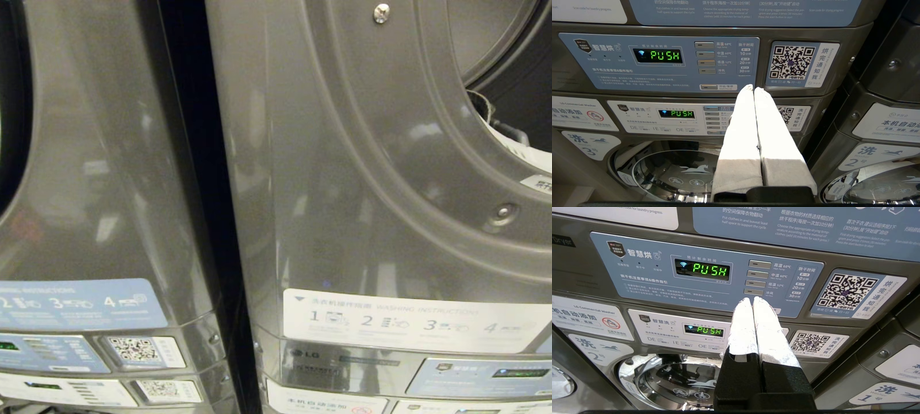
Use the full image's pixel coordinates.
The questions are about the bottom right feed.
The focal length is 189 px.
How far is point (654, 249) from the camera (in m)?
0.221
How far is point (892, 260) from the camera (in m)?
0.222
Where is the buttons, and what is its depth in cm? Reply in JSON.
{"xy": [759, 264], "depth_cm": 22.9}
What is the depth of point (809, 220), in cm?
18.8
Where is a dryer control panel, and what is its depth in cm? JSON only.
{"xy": [647, 278], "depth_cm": 25.6}
